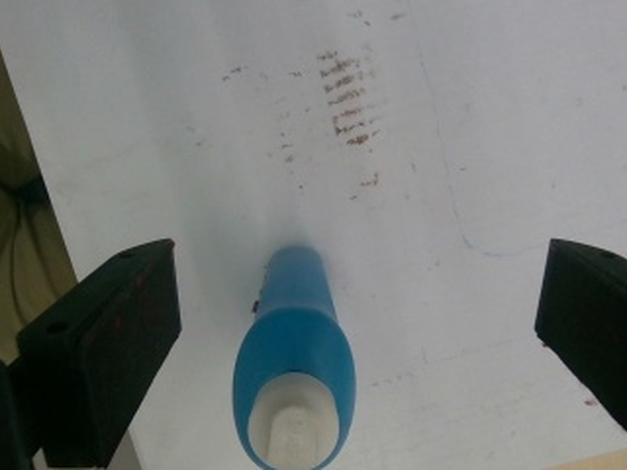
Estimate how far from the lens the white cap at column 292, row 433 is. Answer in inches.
5.6
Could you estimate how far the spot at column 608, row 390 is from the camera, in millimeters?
78
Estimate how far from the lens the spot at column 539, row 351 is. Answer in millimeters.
351
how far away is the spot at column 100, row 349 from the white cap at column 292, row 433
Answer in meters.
0.093
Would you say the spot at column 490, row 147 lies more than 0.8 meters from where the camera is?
No.
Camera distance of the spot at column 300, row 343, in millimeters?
169
